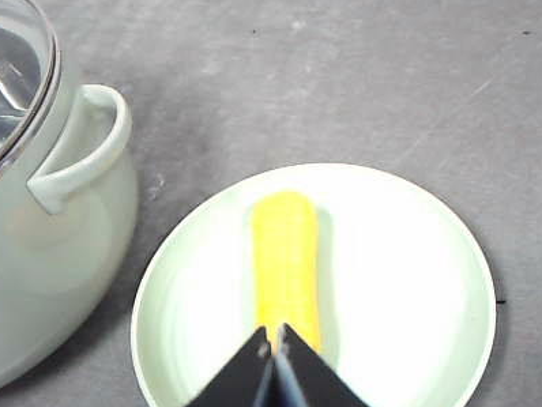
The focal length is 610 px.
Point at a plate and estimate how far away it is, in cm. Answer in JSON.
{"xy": [405, 278], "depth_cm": 36.1}
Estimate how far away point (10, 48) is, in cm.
39.1
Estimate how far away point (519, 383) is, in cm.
31.7
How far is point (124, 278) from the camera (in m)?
0.41
